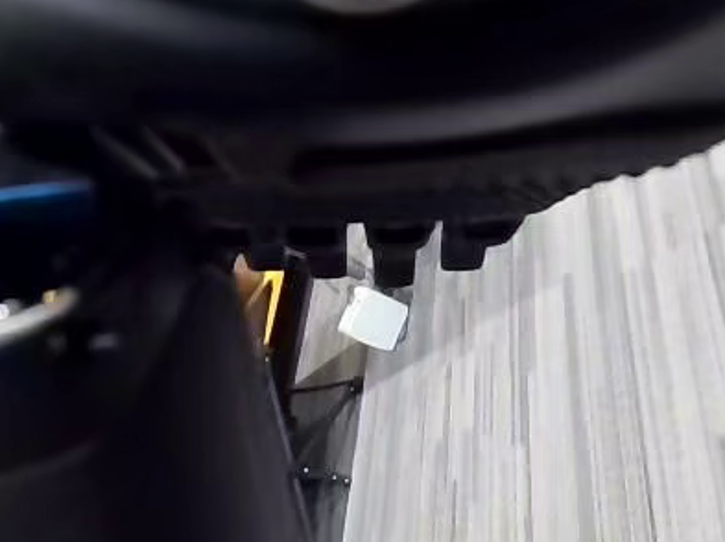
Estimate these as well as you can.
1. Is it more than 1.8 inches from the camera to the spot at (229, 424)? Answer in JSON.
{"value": true}
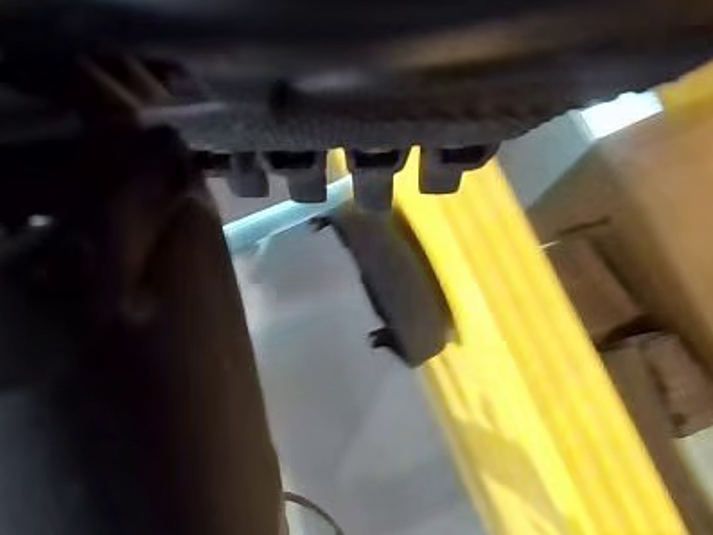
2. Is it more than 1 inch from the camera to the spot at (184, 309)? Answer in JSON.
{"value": true}
